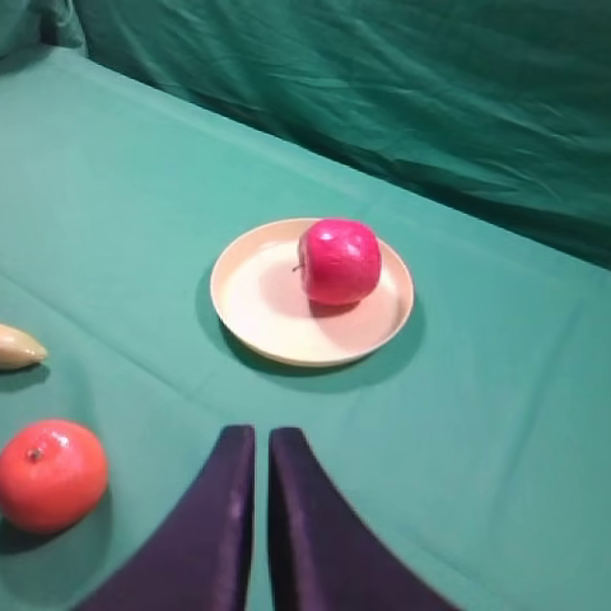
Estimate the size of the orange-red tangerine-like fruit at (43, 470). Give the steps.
True size ≈ 7.2 cm
Opposite edges: (12, 438), (87, 514)
Size in pixels = √((87 - 12)² + (514 - 438)²) = 107 px
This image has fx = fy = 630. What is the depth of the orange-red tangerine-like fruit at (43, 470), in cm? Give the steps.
Distance from the camera = focal length × true size / size in pixels = 630 × 7.2 / 107 = 42.4 cm
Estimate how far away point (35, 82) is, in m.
0.884
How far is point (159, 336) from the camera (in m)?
0.561
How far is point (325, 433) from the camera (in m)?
0.490
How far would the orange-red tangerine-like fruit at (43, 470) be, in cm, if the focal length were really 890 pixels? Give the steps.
Distance from the camera = focal length × true size / size in pixels = 890 × 7.2 / 107 = 59.9 cm
